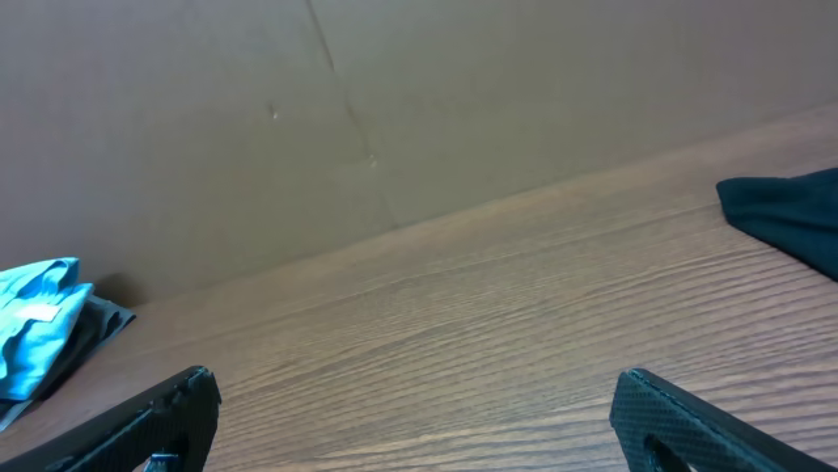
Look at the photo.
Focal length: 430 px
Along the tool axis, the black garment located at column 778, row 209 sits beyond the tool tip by 0.272 m.
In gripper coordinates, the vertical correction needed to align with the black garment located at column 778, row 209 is 0.060 m down.
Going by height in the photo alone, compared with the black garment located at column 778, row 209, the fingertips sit lower.
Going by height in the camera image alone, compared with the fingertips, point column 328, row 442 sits lower.
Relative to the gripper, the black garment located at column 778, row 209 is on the right.
